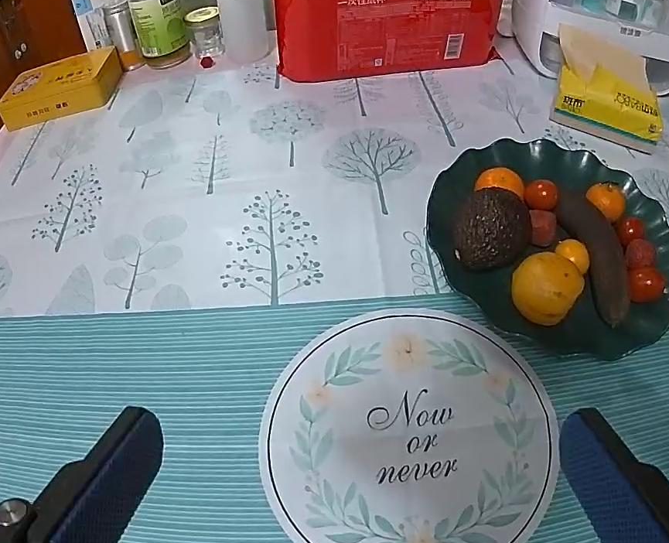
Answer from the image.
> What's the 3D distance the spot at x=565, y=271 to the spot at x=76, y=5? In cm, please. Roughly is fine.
74 cm
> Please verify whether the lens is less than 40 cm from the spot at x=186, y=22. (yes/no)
No
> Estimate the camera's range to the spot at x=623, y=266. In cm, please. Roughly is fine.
33 cm
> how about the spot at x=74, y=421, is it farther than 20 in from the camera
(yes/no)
No
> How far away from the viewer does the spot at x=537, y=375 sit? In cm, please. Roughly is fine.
32 cm
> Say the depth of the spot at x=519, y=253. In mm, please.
345 mm
